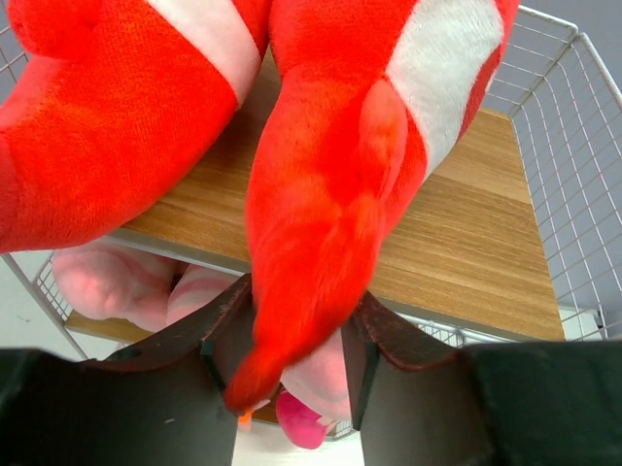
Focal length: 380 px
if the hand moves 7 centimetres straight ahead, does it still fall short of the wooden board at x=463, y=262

no

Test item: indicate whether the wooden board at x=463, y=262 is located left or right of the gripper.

right

